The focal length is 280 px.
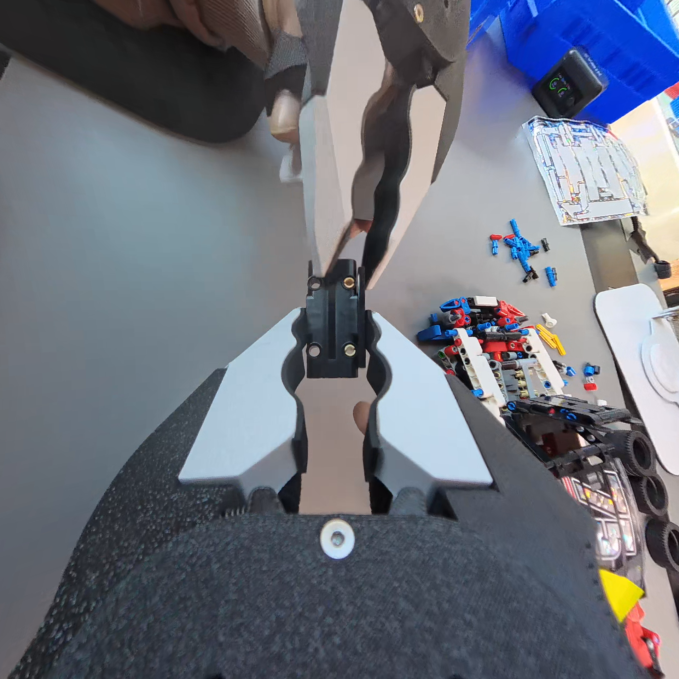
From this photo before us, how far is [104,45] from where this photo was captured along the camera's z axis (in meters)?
0.185

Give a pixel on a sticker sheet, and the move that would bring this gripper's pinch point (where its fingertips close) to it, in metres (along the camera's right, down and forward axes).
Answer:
[584, 172], offset (0.343, -0.219, 0.247)

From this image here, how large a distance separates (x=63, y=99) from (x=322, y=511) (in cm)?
31.4

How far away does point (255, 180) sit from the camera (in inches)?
8.76

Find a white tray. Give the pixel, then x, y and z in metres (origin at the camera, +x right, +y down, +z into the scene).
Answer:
[632, 349], at (0.367, 0.012, 0.357)

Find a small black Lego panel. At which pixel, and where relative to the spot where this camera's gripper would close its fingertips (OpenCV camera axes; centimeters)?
(332, 330), offset (-0.3, 1.0, -2.4)

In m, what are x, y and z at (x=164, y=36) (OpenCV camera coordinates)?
(-0.124, -0.215, 0.202)

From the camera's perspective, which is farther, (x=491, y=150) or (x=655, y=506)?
(x=491, y=150)

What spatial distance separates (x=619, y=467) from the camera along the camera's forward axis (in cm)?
18.9

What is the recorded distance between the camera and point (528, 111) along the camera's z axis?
42.4cm

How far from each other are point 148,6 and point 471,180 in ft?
1.028

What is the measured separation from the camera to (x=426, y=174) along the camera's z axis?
14.2 cm

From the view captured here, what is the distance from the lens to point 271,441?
7.1 cm

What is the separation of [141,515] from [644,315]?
0.569 metres

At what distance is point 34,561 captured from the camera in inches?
5.09

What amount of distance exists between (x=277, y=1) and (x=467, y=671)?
241mm

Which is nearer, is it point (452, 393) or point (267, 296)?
point (452, 393)

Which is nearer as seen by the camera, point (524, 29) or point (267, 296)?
point (267, 296)

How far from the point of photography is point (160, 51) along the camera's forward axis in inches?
7.77

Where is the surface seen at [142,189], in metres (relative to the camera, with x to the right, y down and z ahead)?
(-0.131, -0.100, 0.189)
